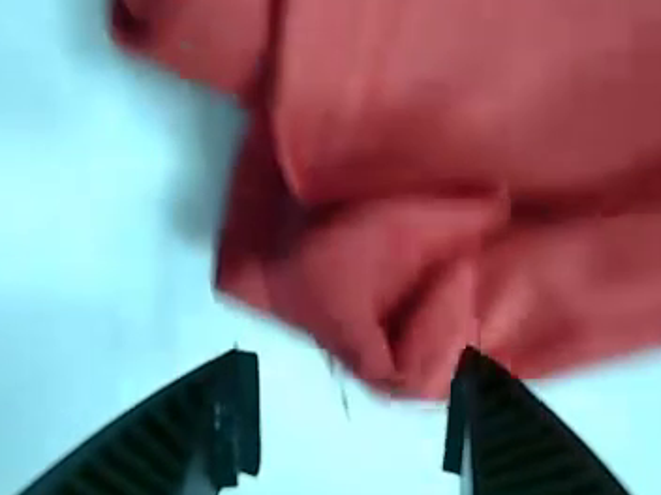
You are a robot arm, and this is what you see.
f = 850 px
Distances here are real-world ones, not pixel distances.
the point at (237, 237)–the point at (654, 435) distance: 12 centimetres.
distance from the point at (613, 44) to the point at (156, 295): 10 centimetres.
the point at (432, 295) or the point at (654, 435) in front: The point at (432, 295).
